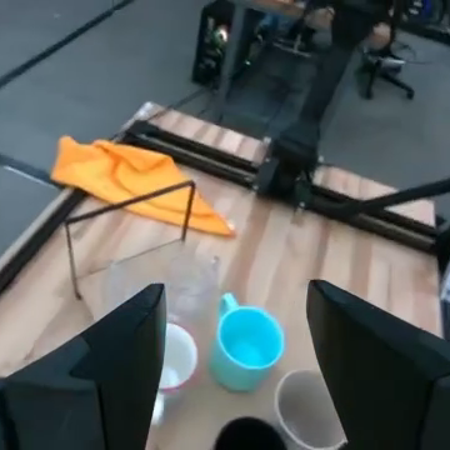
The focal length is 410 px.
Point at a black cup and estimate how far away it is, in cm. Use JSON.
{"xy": [248, 433], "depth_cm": 41.1}
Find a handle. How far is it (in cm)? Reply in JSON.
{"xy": [228, 304], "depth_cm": 55.8}
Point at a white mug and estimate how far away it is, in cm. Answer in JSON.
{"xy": [181, 345], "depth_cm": 48.3}
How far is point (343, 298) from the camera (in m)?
0.09
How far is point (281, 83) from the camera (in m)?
2.99
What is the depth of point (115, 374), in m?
0.06
